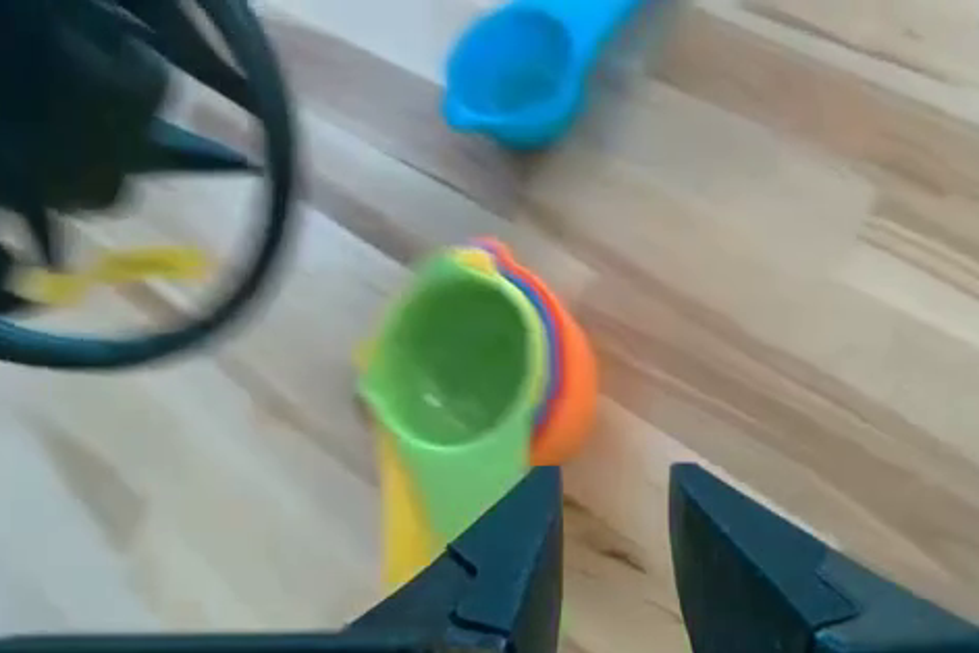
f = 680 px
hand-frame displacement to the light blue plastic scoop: Left by 1.0 inches / up by 3.4 inches / forward by 9.8 inches
